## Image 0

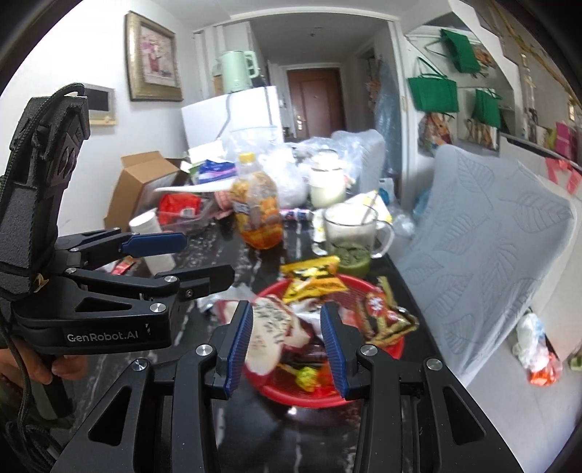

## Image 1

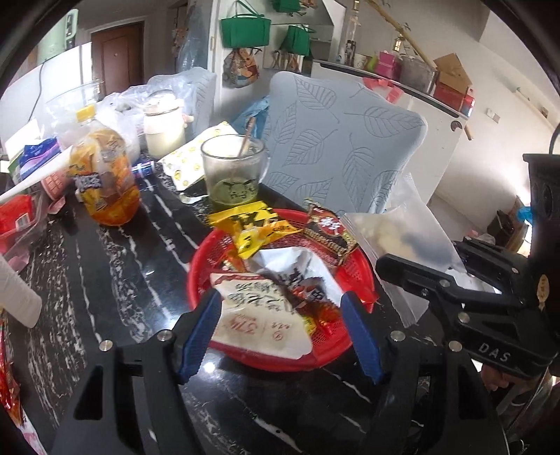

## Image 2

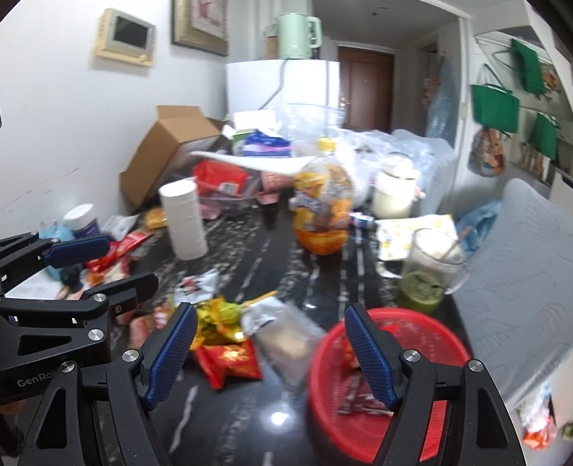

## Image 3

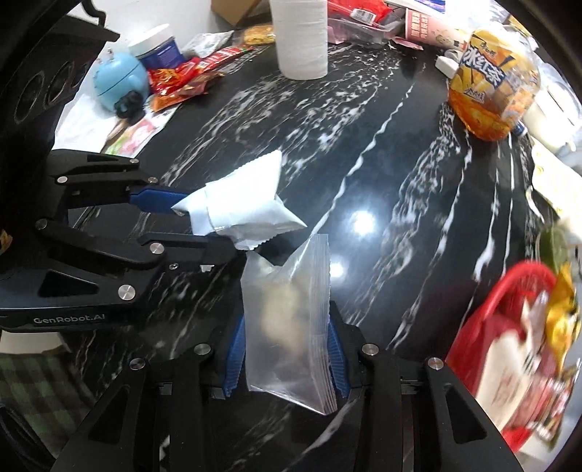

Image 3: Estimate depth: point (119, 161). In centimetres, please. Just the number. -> 11.0
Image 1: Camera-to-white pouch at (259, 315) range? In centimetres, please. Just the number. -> 13.7
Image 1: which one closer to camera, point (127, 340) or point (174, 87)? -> point (127, 340)
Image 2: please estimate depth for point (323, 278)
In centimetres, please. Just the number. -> 38.3
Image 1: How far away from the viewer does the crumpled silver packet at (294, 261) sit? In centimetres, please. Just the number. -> 17.2
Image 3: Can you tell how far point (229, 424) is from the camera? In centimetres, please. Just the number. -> 13.2
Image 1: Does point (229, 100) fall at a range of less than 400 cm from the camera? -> yes
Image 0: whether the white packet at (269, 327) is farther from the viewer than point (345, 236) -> no
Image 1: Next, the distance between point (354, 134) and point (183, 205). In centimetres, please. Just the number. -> 42.0
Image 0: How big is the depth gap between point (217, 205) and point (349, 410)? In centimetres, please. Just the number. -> 49.3
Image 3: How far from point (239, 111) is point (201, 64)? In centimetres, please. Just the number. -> 16.7
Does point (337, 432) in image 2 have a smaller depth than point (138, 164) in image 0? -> yes
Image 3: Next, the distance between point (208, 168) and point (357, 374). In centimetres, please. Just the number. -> 20.1
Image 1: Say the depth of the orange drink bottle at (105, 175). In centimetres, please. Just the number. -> 21.4
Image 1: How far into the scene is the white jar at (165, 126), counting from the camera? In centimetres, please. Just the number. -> 37.0
